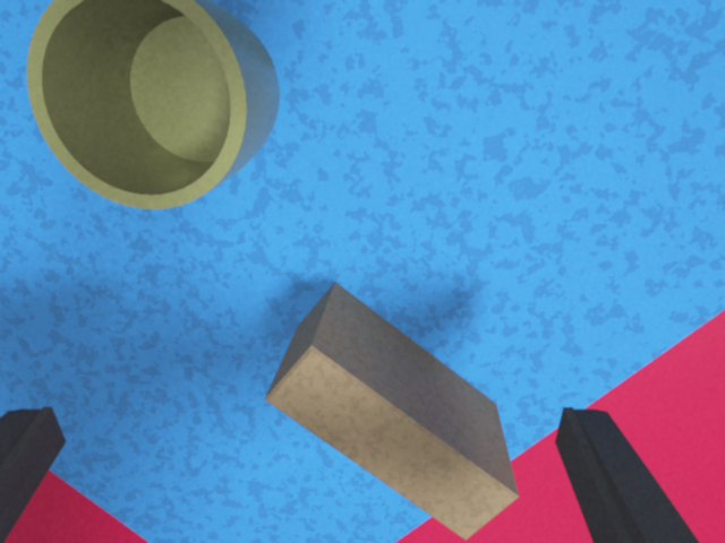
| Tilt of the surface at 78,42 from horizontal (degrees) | 89 |
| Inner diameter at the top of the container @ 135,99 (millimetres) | 39 |
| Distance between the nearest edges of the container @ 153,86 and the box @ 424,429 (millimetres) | 41 |
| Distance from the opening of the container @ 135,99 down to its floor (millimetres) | 34 |
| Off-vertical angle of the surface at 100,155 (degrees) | 1 |
